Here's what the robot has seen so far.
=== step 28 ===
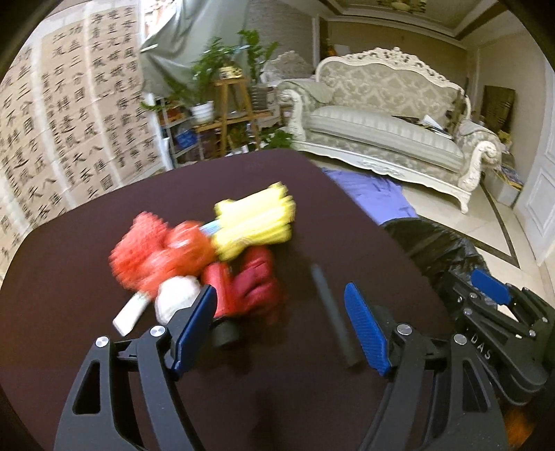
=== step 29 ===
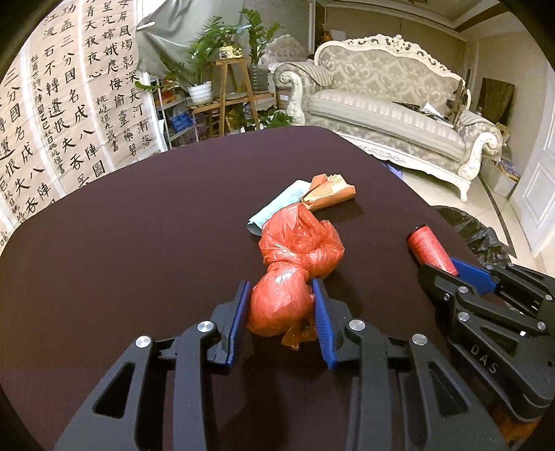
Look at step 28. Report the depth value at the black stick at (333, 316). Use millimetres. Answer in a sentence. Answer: The z-distance from the camera to the black stick at (333, 316) is 156 mm.
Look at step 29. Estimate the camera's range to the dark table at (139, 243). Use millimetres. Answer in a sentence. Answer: The dark table at (139, 243) lies at roughly 162 mm from the camera.
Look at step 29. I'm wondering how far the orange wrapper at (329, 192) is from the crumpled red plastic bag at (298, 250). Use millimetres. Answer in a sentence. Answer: In the real scene, the crumpled red plastic bag at (298, 250) and the orange wrapper at (329, 192) are separated by 89 mm, point to point.
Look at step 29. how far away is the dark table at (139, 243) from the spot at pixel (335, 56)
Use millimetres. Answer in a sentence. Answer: The dark table at (139, 243) lies at a distance from the spot at pixel (335, 56) of about 2308 mm.
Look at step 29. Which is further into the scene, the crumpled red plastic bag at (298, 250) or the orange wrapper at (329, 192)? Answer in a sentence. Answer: Of the crumpled red plastic bag at (298, 250) and the orange wrapper at (329, 192), the camera is farther from the orange wrapper.
